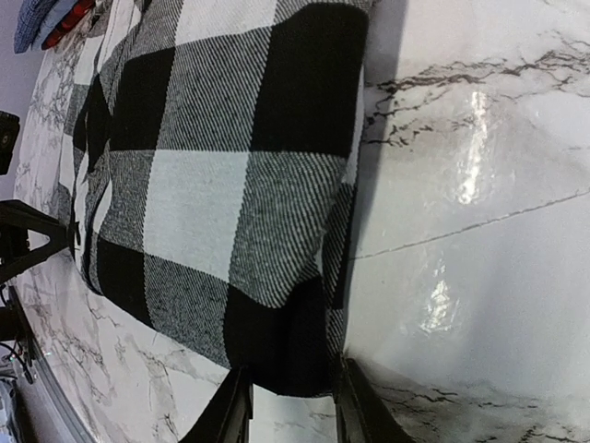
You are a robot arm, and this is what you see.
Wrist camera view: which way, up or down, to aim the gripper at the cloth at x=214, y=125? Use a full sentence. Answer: To face the cloth at x=214, y=125 head-on, the arm should shift in its camera frame up.
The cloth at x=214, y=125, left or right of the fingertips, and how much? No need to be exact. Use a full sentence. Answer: Laterally, the cloth at x=214, y=125 lies away from the gripper tips by 1 in to the left.
